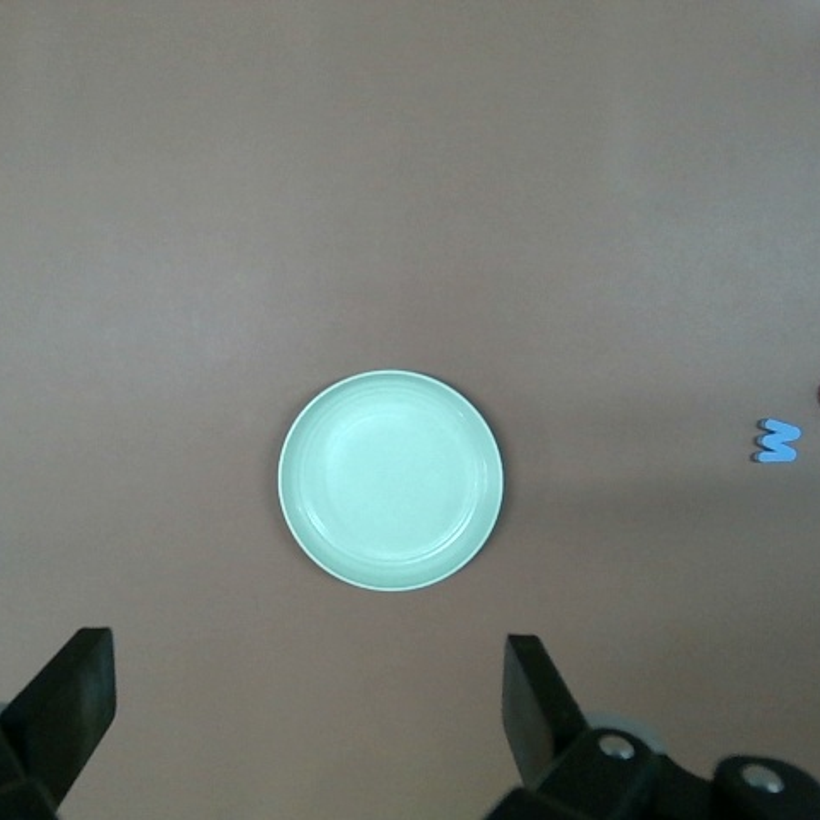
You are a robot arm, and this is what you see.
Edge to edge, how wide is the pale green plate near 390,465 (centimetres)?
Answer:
Just about 19.8 cm.
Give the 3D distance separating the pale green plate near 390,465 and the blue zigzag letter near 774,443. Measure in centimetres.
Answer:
Roughly 34.5 cm.
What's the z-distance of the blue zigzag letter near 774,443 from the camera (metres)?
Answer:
It's about 0.589 m away.
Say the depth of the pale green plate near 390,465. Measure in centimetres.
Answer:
Close to 60.6 cm.
